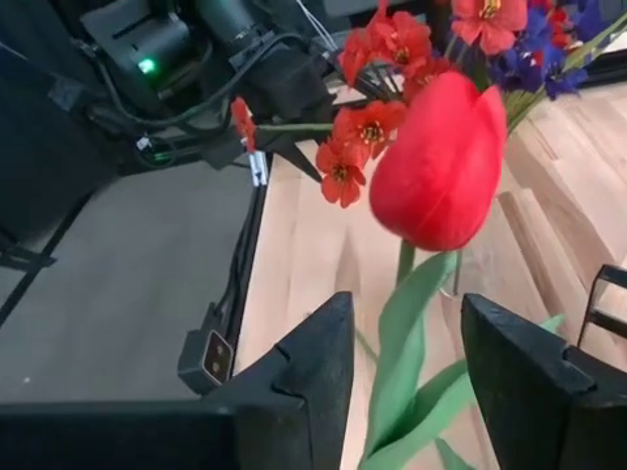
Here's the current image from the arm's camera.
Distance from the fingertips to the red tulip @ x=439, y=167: 4 centimeters.
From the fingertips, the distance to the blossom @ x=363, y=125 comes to 11 centimeters.
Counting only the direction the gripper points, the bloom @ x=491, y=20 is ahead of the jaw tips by 13 centimeters.
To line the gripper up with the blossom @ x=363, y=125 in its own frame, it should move 2 centimeters left and 3 centimeters up.
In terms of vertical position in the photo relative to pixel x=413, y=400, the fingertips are further up.
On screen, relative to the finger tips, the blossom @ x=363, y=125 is higher.
